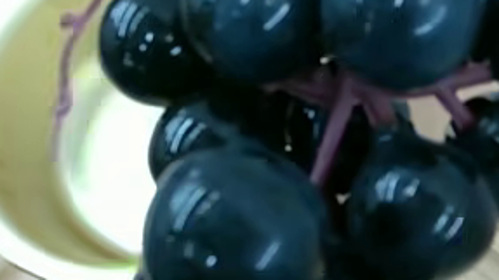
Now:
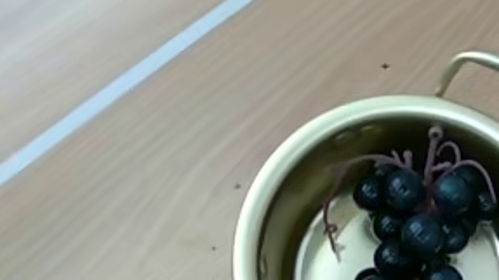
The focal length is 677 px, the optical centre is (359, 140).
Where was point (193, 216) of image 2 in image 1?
hidden
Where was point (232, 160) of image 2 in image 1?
hidden
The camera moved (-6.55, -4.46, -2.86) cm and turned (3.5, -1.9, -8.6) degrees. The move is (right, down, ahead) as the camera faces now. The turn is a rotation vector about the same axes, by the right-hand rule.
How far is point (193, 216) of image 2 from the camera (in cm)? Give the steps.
In image 1: hidden, so can't triangulate
Estimated depth ≈ 40.6 cm
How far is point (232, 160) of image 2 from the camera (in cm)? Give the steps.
In image 1: hidden, so can't triangulate
Estimated depth ≈ 42.0 cm
